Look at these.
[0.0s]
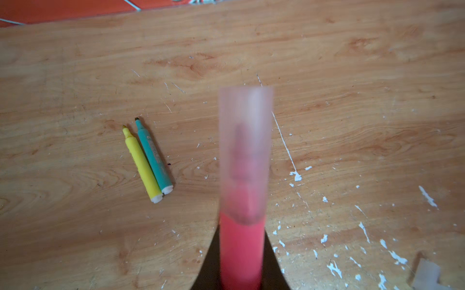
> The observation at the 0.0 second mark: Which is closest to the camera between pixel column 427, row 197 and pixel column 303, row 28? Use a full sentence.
Between pixel column 303, row 28 and pixel column 427, row 197, the nearer to the camera turns out to be pixel column 427, row 197.
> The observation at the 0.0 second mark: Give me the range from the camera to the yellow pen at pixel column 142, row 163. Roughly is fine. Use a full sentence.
Measured from the camera, the yellow pen at pixel column 142, row 163 is 226mm away.
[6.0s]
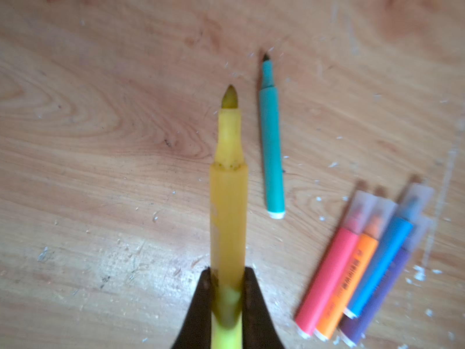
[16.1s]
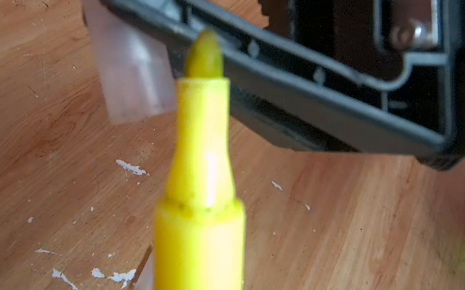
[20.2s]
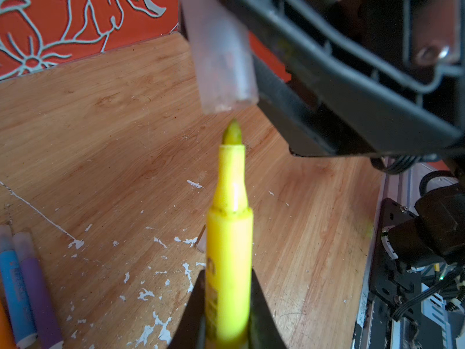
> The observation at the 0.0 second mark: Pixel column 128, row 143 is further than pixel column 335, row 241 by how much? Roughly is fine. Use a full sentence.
The front-to-back separation from pixel column 335, row 241 back to pixel column 128, row 143 is 31mm.
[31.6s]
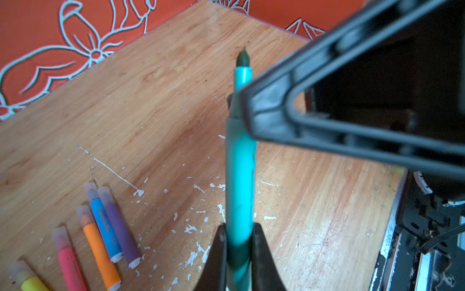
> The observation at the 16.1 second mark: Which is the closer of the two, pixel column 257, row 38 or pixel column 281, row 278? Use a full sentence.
From the camera's viewpoint, the closer of pixel column 257, row 38 and pixel column 281, row 278 is pixel column 257, row 38.
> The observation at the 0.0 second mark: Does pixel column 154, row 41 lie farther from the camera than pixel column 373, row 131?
Yes.
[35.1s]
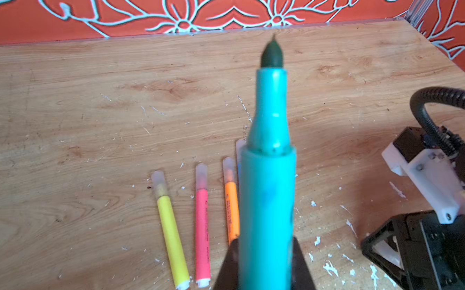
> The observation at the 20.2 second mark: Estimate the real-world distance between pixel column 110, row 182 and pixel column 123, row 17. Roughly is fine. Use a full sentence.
From pixel column 110, row 182 to pixel column 123, row 17 it is 467mm.
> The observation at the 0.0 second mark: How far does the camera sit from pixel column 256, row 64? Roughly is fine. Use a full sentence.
The picture puts pixel column 256, row 64 at a depth of 295mm.
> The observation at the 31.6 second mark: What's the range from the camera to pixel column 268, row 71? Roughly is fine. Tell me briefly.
Pixel column 268, row 71 appears at a camera distance of 49mm.
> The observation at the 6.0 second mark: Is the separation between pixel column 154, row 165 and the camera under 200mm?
Yes.
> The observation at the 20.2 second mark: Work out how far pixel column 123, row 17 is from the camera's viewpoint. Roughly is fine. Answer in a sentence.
The camera's distance to pixel column 123, row 17 comes out to 500mm.
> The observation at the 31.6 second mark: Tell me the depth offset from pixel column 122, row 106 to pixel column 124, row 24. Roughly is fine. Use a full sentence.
The difference in camera distance, pixel column 124, row 24 minus pixel column 122, row 106, is 106mm.
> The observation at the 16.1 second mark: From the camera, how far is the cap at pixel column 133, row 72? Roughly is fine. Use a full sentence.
The camera is separated from the cap at pixel column 133, row 72 by 75mm.
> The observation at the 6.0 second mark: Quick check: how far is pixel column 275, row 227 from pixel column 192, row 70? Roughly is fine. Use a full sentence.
A string stretched from pixel column 275, row 227 to pixel column 192, row 70 would measure 142mm.
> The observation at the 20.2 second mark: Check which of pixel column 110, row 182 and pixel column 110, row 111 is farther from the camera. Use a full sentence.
Ranking pixel column 110, row 182 and pixel column 110, row 111 by depth, the farther comes out as pixel column 110, row 111.
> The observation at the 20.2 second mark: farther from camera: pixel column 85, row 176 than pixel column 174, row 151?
No.
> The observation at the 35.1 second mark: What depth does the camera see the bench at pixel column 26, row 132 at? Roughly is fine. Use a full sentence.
The bench at pixel column 26, row 132 is at a depth of 368mm.
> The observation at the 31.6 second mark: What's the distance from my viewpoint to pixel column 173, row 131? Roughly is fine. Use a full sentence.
The distance from the camera to pixel column 173, row 131 is 337mm.
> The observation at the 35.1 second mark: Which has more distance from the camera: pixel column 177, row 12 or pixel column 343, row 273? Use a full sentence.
Between pixel column 343, row 273 and pixel column 177, row 12, the greater distance from the camera belongs to pixel column 177, row 12.
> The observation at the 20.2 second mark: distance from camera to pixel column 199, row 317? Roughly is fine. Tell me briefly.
From the lens, pixel column 199, row 317 is about 73mm away.
